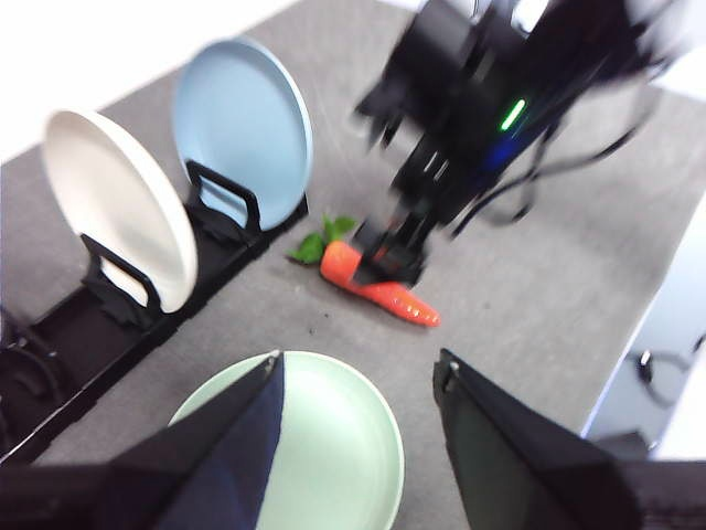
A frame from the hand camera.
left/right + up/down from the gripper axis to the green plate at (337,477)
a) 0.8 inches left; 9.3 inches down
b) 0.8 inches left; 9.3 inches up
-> a)
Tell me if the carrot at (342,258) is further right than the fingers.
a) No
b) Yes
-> a)
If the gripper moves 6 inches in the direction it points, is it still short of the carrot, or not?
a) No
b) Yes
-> b)
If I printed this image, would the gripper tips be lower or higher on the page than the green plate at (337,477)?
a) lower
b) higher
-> b)
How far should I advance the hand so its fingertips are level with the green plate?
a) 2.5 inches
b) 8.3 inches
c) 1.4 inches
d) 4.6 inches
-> b)
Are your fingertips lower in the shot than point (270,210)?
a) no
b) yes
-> b)
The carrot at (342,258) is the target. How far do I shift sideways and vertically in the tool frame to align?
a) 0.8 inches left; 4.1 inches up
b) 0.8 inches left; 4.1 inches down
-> b)
